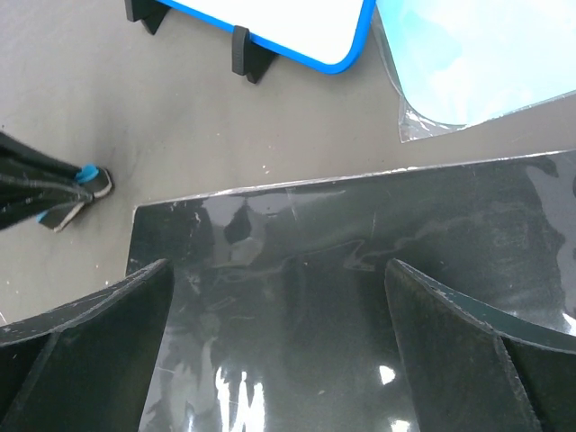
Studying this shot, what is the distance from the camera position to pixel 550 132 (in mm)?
176

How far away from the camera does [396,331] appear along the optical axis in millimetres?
136

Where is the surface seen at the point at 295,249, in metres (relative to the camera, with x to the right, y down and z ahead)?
(0.005, 0.019, 0.222)

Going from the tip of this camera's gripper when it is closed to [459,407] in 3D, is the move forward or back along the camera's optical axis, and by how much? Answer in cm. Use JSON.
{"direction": "back", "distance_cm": 6.3}

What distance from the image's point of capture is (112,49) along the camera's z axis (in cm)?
36.0

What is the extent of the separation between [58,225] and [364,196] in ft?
0.887

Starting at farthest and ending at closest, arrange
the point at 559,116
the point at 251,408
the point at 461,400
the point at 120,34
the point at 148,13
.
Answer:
the point at 120,34
the point at 148,13
the point at 251,408
the point at 559,116
the point at 461,400

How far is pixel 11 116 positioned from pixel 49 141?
0.103m

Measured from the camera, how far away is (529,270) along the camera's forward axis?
0.548 feet

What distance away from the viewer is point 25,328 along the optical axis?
79 millimetres

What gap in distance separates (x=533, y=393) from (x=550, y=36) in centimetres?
20.3

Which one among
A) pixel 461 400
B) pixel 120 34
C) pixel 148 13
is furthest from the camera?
pixel 120 34

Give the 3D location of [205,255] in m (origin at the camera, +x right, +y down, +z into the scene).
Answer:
(-0.059, 0.026, 0.252)

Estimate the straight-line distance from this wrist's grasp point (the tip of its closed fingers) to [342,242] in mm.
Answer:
71

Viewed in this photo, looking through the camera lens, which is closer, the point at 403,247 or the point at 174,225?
the point at 403,247

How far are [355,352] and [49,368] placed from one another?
0.155 m

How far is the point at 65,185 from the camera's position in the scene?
0.282 metres

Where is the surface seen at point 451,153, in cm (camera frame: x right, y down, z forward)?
(9.1, -3.7, 19.5)

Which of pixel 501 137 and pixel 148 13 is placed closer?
pixel 501 137

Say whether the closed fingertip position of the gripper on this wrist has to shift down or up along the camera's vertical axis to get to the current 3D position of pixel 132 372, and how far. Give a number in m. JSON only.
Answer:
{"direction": "down", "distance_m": 0.028}

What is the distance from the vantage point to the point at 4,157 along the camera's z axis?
0.241m

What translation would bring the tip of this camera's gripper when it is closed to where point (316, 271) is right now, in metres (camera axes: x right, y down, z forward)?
(0.021, 0.011, 0.064)

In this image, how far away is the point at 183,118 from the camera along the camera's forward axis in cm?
29.4

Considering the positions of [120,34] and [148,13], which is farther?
[120,34]

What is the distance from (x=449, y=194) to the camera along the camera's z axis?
19.0cm

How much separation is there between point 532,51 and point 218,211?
0.212 meters

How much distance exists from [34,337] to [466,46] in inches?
9.43
